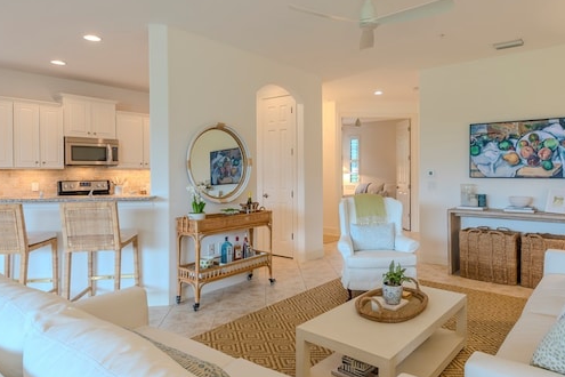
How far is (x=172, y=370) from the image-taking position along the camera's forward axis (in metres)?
0.87

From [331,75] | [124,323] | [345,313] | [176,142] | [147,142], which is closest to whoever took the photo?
[124,323]

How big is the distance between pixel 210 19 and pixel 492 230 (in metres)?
3.77

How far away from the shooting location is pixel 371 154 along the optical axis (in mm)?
8927

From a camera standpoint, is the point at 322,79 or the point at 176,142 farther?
the point at 322,79

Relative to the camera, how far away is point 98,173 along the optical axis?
6.19m

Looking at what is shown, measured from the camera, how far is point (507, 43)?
3808 mm

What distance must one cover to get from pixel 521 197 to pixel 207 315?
3.67 meters

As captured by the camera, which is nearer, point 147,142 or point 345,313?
point 345,313

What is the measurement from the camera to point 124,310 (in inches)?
76.7

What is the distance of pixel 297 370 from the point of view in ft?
6.86

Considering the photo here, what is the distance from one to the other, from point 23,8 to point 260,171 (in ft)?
10.9

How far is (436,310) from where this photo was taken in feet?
7.43

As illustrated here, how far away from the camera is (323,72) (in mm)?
5062

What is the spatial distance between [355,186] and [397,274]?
6.80 m

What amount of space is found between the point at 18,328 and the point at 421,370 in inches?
78.1

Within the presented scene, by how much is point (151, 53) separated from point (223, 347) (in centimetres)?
274

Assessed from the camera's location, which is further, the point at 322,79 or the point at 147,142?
the point at 147,142

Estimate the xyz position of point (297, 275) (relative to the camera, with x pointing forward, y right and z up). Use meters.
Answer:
(4.58, 0.19, -1.07)

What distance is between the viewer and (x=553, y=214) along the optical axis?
3.78m

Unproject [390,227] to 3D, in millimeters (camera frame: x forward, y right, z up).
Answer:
(3862, 1154, -416)

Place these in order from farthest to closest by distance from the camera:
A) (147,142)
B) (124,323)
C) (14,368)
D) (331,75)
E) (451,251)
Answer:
(147,142)
(331,75)
(451,251)
(124,323)
(14,368)

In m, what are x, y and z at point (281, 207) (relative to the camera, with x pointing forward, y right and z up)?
(5.50, 0.00, -0.27)
